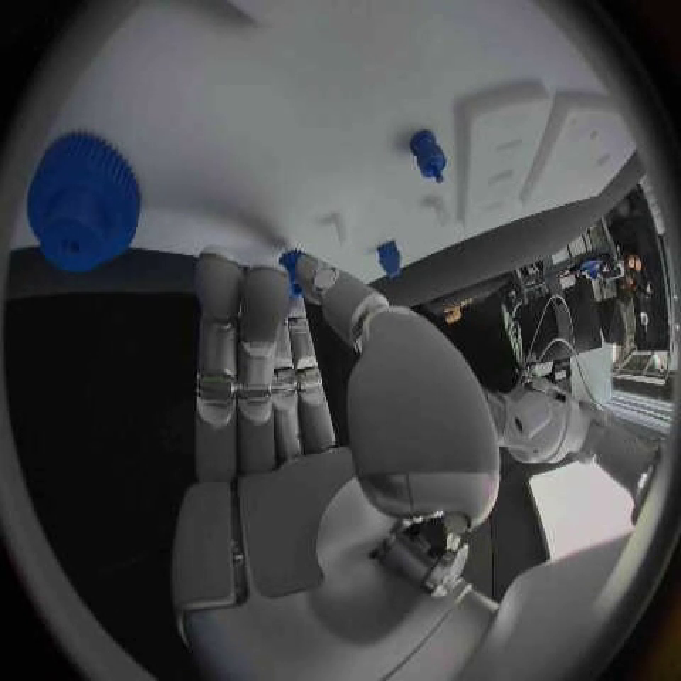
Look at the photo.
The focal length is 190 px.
the point at (379, 213) camera distance (cm): 12.9
camera-nearest of the point at (324, 222) and the point at (450, 148): point at (450, 148)
the point at (318, 161) distance to camera (cm): 7.8
